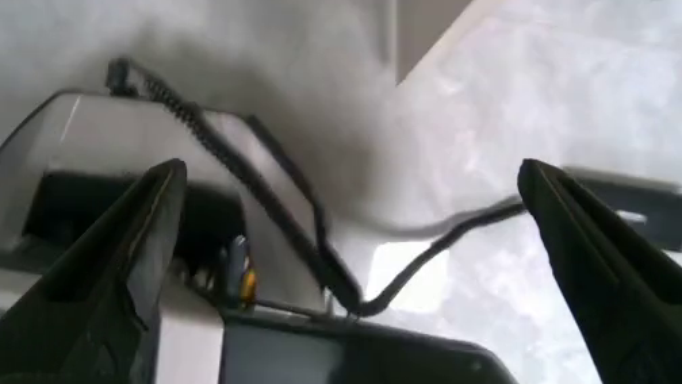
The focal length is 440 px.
The spot at (121,3) is less than 0.3 metres from camera, true? Reply YES or NO. -> NO.
Find the distance between the spot at (671,72) and the camera. Use meters. A rough figure will do. Tell me briefly. -> Approximately 0.73 metres.
The spot at (60,23) is it farther from camera than the spot at (80,138)? Reply YES or NO. -> YES.
Is the spot at (651,203) more than 0.3 metres from where the picture was taken? Reply YES or NO. -> YES.
Say the depth of the spot at (429,254). Use meters. A rough figure will do. Tell me briefly. -> Around 0.78 metres.
Say the depth of the spot at (324,146). Use meters. A rough figure will do. Answer in a sentence. -> It's roughly 0.76 metres from the lens.
